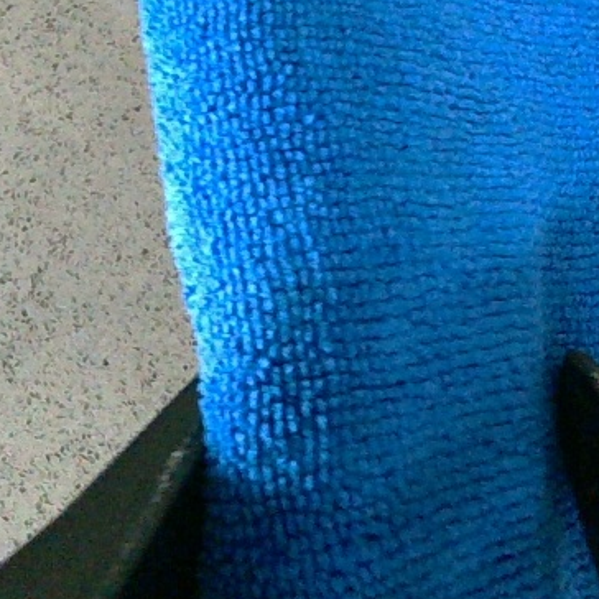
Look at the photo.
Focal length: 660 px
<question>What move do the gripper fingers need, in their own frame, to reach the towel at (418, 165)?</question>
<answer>Right 2 millimeters, up 35 millimeters, forward 1 millimeter</answer>
